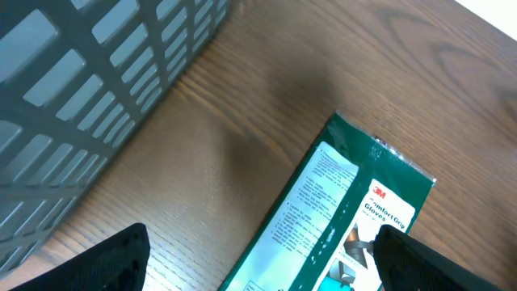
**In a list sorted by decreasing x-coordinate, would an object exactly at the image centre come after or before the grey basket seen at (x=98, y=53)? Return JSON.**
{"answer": "before"}

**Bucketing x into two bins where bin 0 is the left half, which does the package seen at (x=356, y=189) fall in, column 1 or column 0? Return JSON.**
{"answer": "column 1"}

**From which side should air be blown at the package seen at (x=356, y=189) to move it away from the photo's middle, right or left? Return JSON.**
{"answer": "left"}

